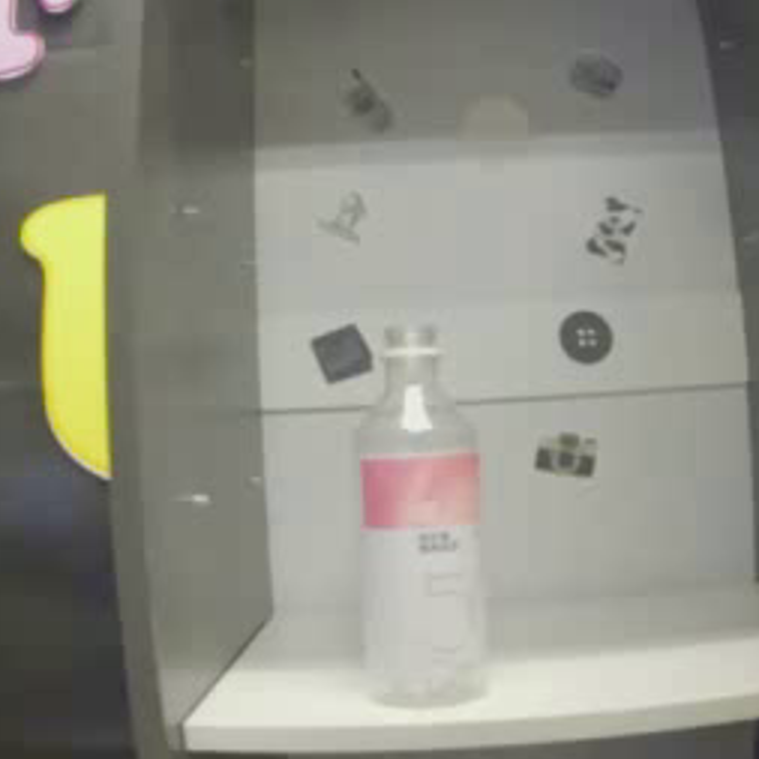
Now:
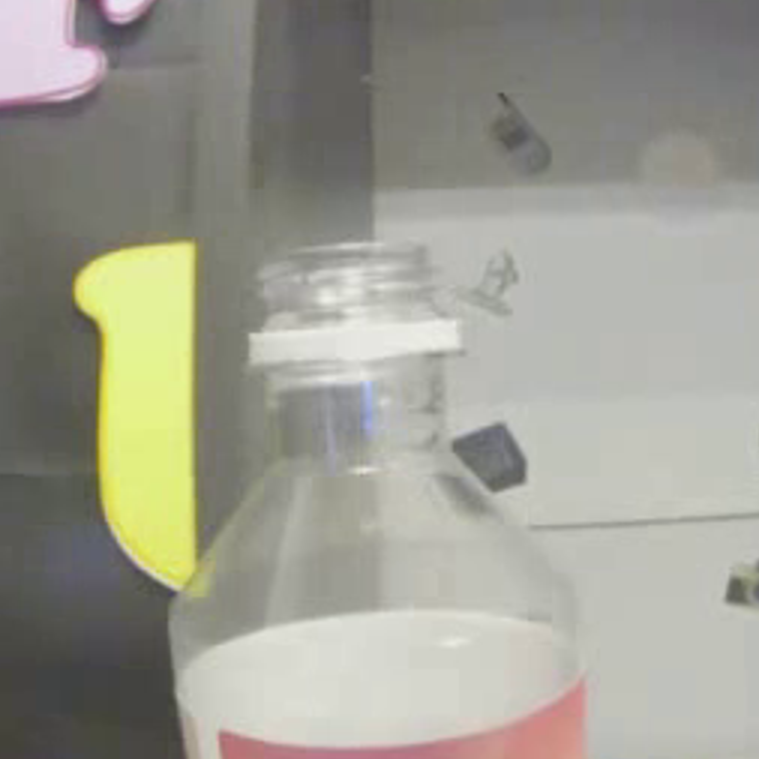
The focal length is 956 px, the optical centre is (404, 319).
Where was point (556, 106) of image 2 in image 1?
[397, 78]
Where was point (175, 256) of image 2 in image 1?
[95, 207]
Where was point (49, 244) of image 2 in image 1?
out of view
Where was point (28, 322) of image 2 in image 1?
out of view
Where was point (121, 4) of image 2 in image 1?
out of view
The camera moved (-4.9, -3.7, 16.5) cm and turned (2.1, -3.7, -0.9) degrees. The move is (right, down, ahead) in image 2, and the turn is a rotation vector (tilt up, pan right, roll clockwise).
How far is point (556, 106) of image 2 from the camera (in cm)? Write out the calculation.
Same point in image 1: (397, 78)
Lens distortion: too large to triangulate
Estimated depth: about 58.5 cm
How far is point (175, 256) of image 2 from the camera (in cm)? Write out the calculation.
Same point in image 1: (95, 207)
Lens distortion: too large to triangulate
Estimated depth: about 76.6 cm
